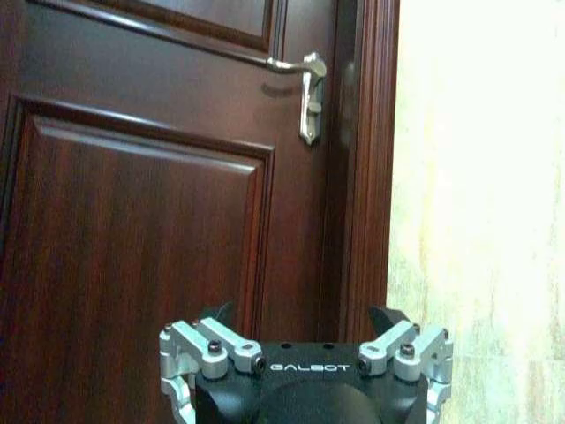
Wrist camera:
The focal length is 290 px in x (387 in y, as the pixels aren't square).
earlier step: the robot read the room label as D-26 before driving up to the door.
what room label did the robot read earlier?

it was D-26

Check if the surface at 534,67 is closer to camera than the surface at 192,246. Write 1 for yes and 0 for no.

0

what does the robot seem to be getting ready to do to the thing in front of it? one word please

open

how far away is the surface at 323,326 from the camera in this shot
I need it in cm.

Approx. 55.1 centimeters.

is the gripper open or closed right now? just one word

open

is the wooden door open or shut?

the door looks shut.

